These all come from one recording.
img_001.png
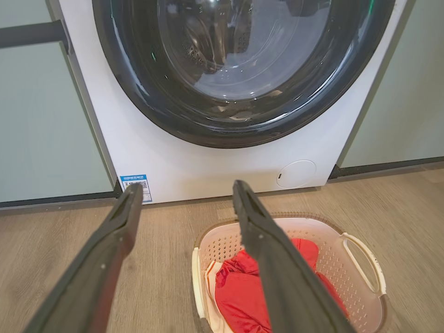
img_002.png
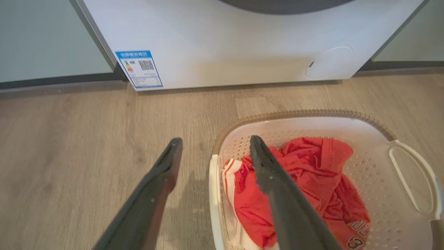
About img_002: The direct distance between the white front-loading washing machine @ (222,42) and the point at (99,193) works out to 15.2 inches.
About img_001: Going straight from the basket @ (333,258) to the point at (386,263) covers 8.3 inches.
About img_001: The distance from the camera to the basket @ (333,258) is 18.5 inches.
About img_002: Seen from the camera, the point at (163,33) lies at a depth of 11.6 inches.
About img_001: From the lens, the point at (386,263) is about 22.8 inches away.
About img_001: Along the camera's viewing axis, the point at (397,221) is 26.7 inches out.
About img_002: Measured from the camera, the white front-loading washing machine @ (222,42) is 12.6 inches away.
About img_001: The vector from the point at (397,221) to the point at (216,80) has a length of 25.1 inches.
